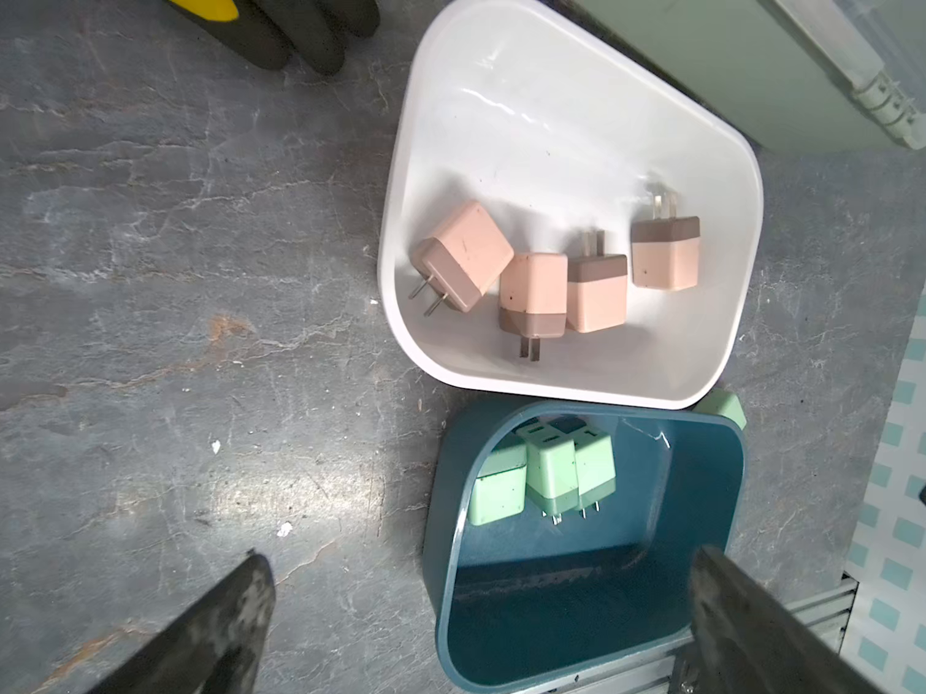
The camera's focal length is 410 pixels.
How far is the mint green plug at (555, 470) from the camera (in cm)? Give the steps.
Physical size: about 3.5 cm
Edges: (526, 476), (575, 467)
Size in the image = sqrt((575 - 526)^2 + (476 - 467)^2) = 50 px
Distance from the camera = focal length * physical size / size in the image = 410 * 3.5 / 50 = 28.7 cm
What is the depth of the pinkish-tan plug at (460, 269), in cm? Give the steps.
Physical size: about 4.2 cm
Edges: (431, 235), (483, 295)
Size in the image = sqrt((483 - 431)^2 + (295 - 235)^2) = 79 px
Distance from the camera = focal length * physical size / size in the image = 410 * 4.2 / 79 = 21.8 cm
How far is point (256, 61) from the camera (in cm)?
18.4
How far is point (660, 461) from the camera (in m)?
0.362
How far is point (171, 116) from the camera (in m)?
0.184
